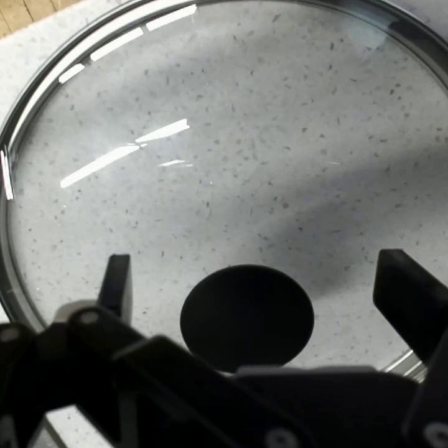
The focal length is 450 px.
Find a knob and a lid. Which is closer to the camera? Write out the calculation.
Knob: at (247, 317), depth ≈ 19.6 cm
Lid: at (239, 136), depth ≈ 22.9 cm
Compare the depths: 19.6 < 22.9
Closer to the camera: knob
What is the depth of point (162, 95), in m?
0.223
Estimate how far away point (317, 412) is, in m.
0.082
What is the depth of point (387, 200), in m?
0.239
